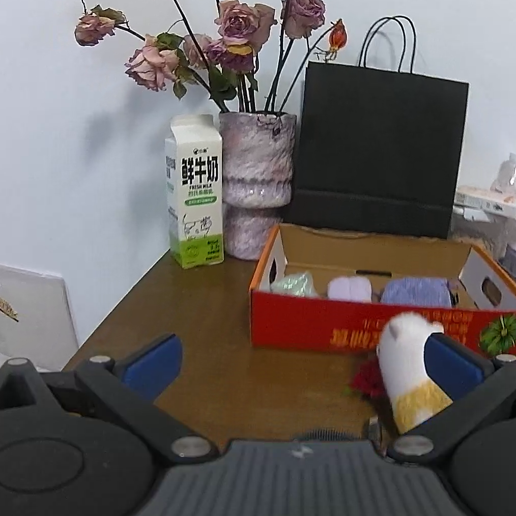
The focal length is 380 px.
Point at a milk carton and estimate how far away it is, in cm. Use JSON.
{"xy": [193, 147], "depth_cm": 52.2}
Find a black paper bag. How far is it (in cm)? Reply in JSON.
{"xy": [377, 159], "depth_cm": 56.3}
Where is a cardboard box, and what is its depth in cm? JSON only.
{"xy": [493, 315], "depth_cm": 37.6}
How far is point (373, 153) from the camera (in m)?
0.561
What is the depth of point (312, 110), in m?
0.548
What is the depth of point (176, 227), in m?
0.558
